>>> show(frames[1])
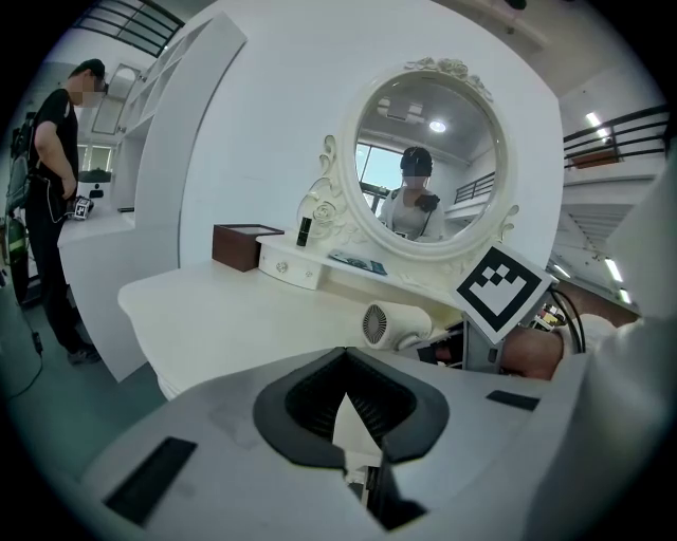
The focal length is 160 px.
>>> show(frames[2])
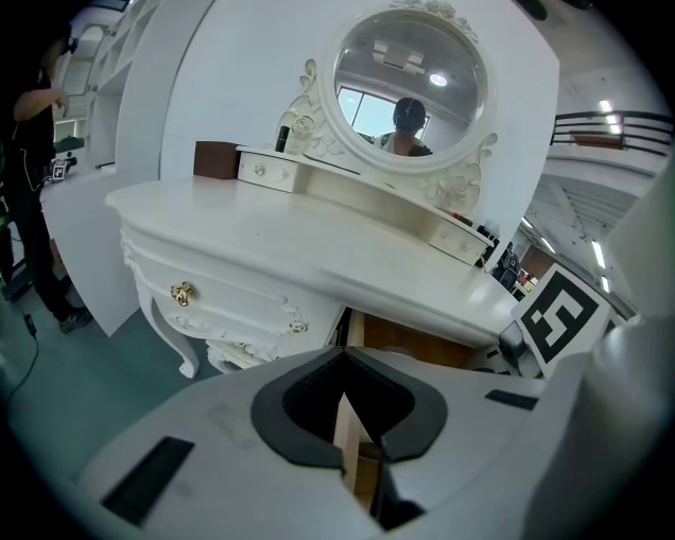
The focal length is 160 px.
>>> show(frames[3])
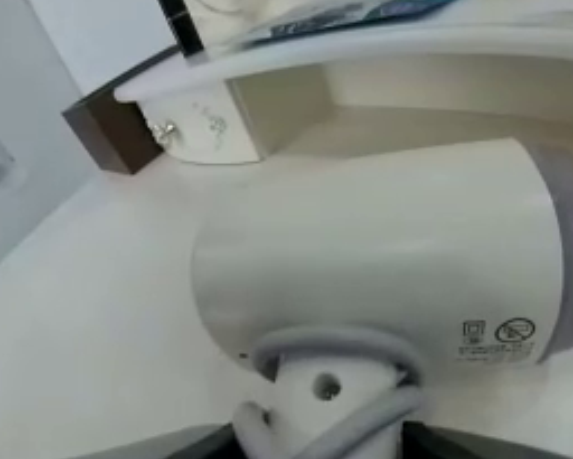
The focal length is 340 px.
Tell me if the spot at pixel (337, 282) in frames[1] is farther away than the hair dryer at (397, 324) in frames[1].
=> yes
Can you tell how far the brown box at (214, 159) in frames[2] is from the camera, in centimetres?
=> 30.7
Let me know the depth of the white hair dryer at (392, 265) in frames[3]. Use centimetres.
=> 8.1
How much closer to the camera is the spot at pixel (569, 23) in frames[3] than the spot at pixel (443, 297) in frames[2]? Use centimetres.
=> 7.7
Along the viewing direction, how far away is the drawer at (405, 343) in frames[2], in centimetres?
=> 26.3
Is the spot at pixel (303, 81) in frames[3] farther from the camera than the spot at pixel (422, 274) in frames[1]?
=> no
